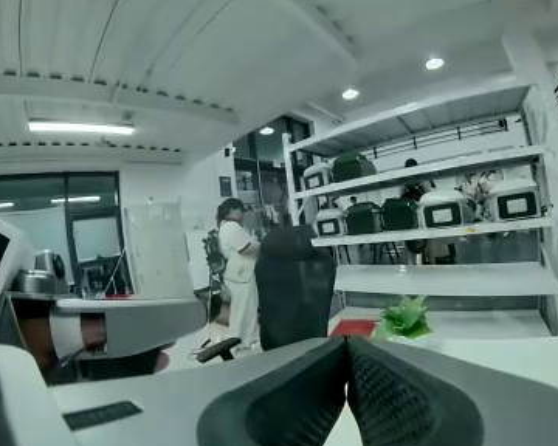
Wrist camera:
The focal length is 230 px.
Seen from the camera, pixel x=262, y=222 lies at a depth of 5.85 m.
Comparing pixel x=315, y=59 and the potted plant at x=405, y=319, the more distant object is pixel x=315, y=59.
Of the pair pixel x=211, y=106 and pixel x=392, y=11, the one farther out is pixel x=211, y=106.
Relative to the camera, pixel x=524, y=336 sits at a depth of 0.93 m.
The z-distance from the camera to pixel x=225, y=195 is 5.26 m.
